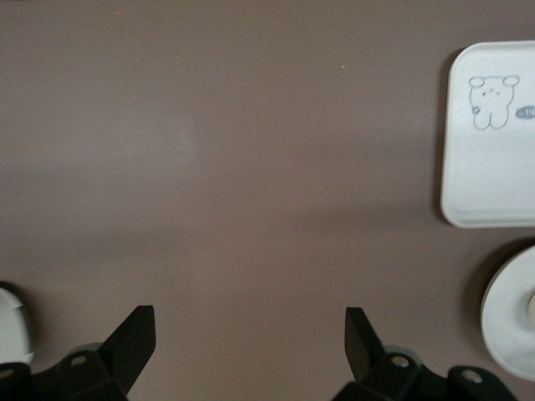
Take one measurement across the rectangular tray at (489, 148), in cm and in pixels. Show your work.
Actual size ≈ 22.4 cm
Edge pixels: (488, 43), (488, 226)
Size in pixels = 226 − 43 = 183 px
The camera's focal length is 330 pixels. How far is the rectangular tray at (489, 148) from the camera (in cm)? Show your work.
Depth = focal length × actual size ÷ size in pixels = 330 × 22.4 ÷ 183 = 40.4 cm
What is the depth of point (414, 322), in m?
0.441
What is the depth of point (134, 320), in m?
0.132
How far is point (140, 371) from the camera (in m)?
0.134
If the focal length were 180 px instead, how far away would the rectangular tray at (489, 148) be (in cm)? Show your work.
Depth = focal length × actual size ÷ size in pixels = 180 × 22.4 ÷ 183 = 22.0 cm
